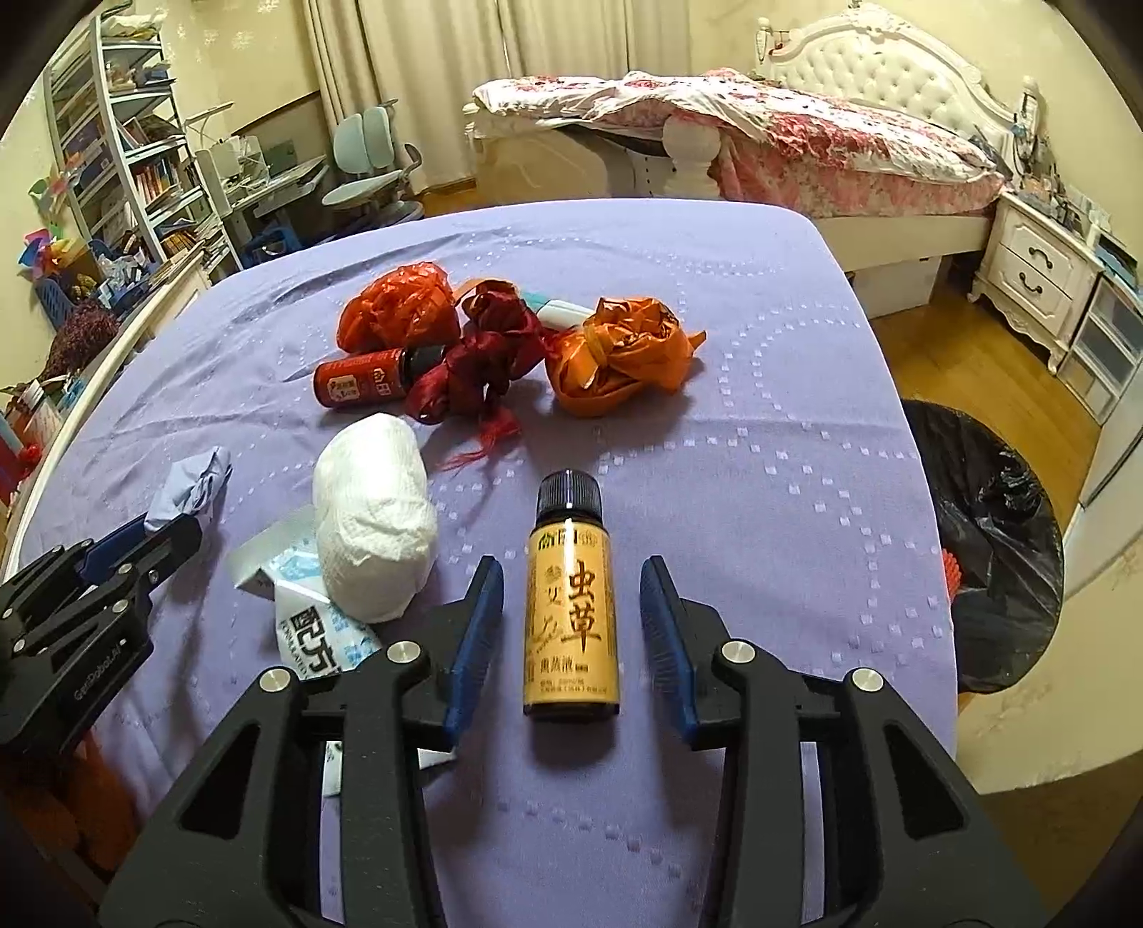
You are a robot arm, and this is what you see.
Quick one: tapping the yellow-labelled bottle located at [570, 607] to move it nearer the white paper wad. right or left side, as seen in the image? Answer in JSON.
Answer:
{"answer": "right"}
If columns are counted from the image's right edge, is the yellow-labelled bottle located at [570, 607]'s column number minus the white paper wad's negative or positive? Answer in JSON.
Answer:
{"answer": "negative"}
